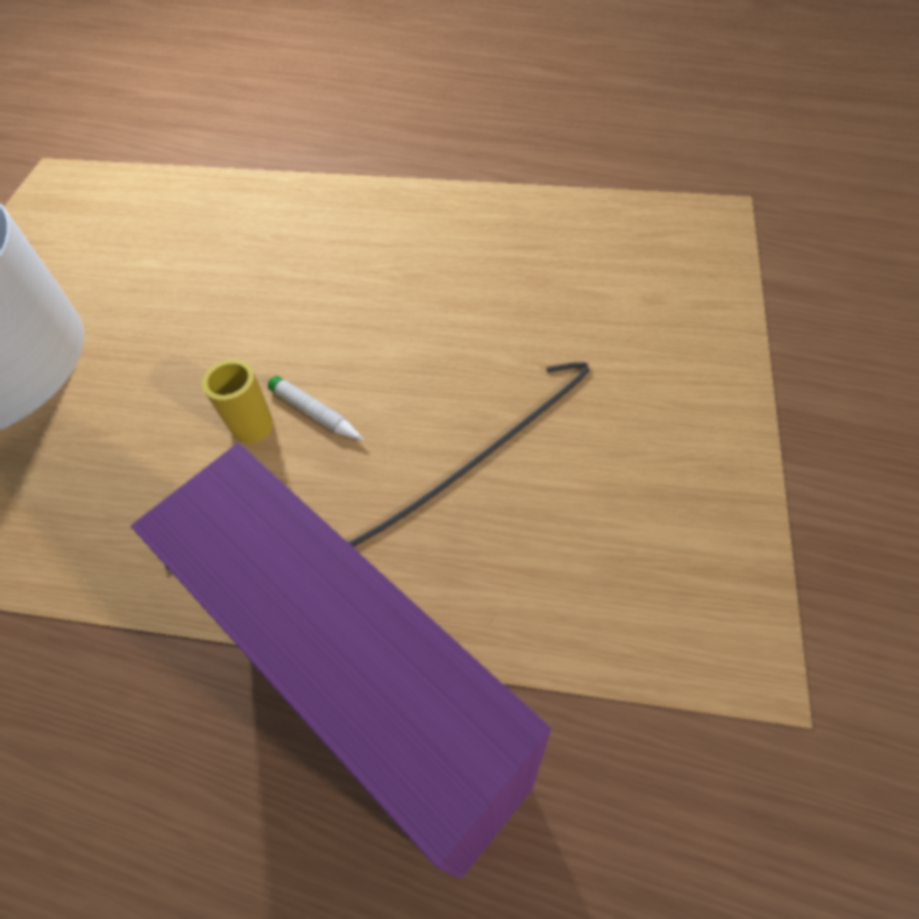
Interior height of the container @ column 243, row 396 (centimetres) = 4.6
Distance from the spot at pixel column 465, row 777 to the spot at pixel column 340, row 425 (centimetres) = 28.5
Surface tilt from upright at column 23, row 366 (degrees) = 1
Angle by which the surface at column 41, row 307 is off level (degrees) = 89
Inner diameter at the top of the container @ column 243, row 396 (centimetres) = 2.6
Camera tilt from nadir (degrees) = 33
